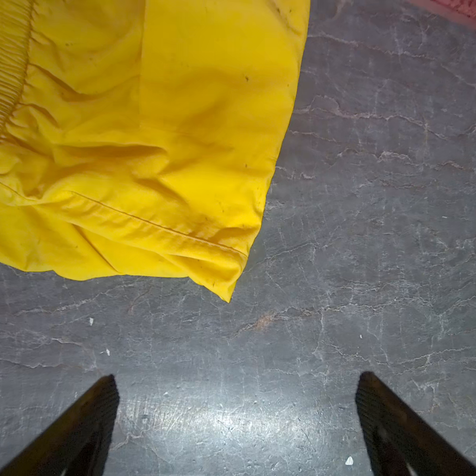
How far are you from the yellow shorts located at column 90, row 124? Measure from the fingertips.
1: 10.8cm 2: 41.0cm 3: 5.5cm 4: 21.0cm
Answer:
4
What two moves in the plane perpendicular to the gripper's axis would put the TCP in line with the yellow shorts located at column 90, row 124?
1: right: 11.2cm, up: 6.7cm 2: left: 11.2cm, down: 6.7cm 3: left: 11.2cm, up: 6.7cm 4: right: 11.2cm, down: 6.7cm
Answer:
3
